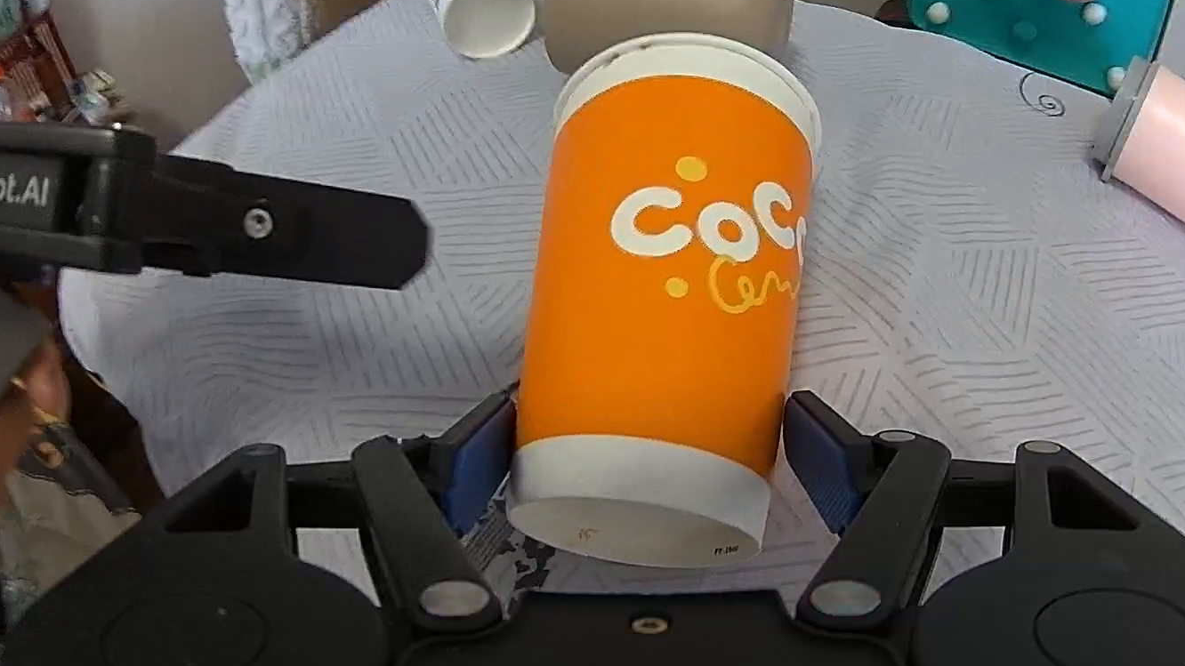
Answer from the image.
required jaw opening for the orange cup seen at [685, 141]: 5.3 centimeters
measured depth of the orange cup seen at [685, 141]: 13.0 centimeters
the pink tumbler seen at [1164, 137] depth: 22.2 centimeters
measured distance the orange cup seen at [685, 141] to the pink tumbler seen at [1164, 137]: 24.3 centimeters
